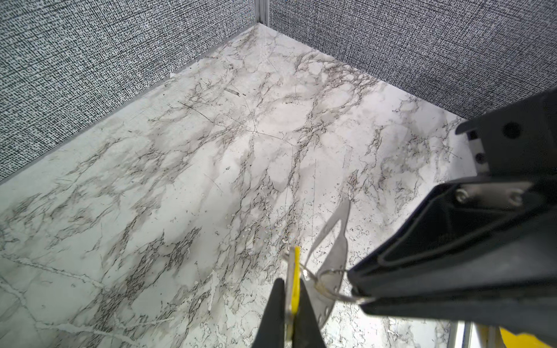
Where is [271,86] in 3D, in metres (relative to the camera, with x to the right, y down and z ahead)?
(-0.038, -0.216, 0.490)

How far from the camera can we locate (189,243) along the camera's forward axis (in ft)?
0.999

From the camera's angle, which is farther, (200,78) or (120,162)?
(200,78)

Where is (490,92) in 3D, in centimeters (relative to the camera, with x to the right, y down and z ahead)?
(50.8, -20.1, 48.5)

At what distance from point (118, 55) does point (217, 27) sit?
0.276 m

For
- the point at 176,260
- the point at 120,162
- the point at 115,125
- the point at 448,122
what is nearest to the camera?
the point at 176,260

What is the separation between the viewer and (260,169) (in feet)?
1.234

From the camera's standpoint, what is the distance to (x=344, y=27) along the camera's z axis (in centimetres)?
56.7

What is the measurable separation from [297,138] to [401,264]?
1.197 ft

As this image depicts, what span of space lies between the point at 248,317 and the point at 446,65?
684mm

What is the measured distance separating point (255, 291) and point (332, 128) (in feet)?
1.105

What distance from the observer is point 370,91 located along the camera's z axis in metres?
0.509

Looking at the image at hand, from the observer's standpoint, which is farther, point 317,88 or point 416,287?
point 317,88

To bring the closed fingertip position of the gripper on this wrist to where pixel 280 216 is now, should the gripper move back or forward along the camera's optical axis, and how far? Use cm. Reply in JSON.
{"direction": "forward", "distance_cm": 24.1}

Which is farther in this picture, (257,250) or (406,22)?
(406,22)

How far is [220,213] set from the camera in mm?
331

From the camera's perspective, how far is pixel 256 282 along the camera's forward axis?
0.287 meters

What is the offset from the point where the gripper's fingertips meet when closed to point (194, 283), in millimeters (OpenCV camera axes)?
(-132, 90, 186)

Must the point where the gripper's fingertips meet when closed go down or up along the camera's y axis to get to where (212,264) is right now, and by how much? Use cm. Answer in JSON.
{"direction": "down", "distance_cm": 7.1}

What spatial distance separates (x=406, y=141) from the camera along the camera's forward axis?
0.437 metres

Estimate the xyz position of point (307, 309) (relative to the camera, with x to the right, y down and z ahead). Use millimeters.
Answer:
(8, 46, 73)

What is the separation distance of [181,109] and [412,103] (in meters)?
0.563

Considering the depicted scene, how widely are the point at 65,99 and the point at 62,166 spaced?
0.128 meters

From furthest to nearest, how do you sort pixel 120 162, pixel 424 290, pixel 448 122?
1. pixel 448 122
2. pixel 120 162
3. pixel 424 290

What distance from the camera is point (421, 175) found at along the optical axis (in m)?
0.398

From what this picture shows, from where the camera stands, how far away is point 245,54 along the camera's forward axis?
0.545 metres

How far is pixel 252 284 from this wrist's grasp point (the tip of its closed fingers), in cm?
21.8
